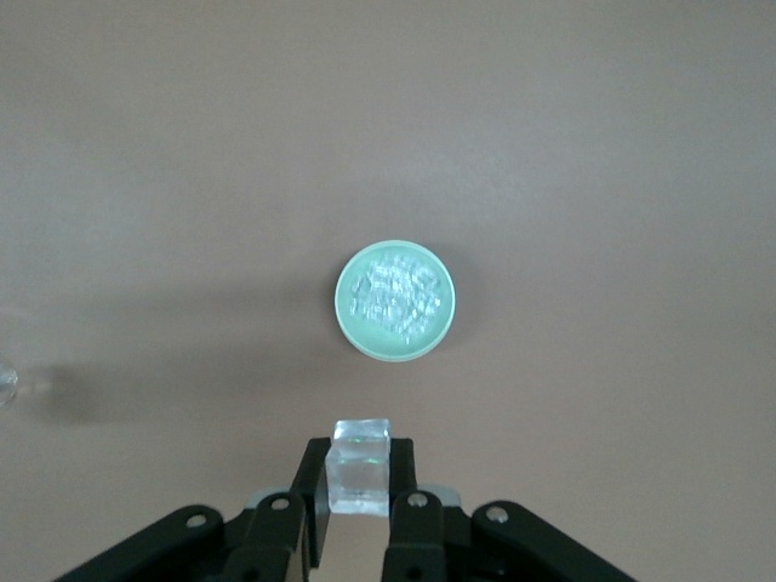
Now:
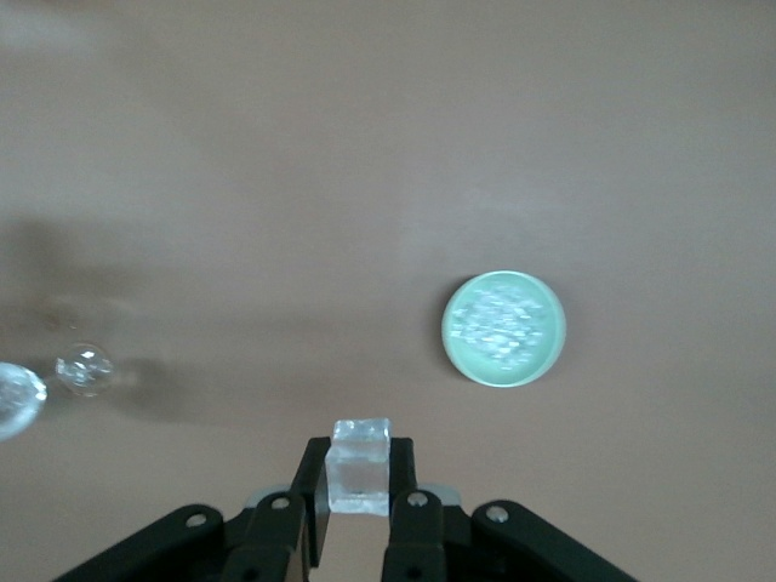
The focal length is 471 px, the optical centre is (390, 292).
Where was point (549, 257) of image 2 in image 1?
[441, 221]
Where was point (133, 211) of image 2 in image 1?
[9, 216]
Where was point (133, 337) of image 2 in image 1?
[32, 344]
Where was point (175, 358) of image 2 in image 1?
[77, 360]
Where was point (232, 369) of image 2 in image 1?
[136, 365]
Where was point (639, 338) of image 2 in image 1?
[541, 296]
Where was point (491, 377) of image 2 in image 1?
[389, 350]
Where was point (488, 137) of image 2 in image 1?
[364, 101]
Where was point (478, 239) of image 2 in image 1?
[366, 210]
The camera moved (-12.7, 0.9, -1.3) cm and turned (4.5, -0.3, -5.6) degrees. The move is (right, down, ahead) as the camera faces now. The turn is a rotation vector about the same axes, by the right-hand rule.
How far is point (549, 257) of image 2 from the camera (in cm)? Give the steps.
In image 1: (441, 221)
Lens distortion: small
With the camera's turn undone = (441, 221) rotated by (-4.5, 0.3, 5.6) degrees = (448, 264)
Disparity in x = 448 − 549 = -101 px
Pixels from centre = 448 − 390 = 58 px
Depth = (focal length × move right − pixels from centre × move ahead) / disparity = (471 × (-12.7) − 58 × (-1.3)) / (-101) = (-5981.7 − (-75.4)) / (-101) = -5906.3 / (-101) = 58.5 cm
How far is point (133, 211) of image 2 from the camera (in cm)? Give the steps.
In image 1: (9, 216)
Lens distortion: small
With the camera's turn undone = (9, 216) rotated by (-4.5, 0.3, 5.6) degrees = (25, 218)
Disparity in x = 25 − 133 = -108 px
Pixels from centre = 25 − 390 = -365 px
Depth = (focal length × move right − pixels from centre × move ahead) / disparity = (471 × (-12.7) − (-365) × (-1.3)) / (-108) = (-5981.7 − 474.5) / (-108) = -6456.2 / (-108) = 59.8 cm
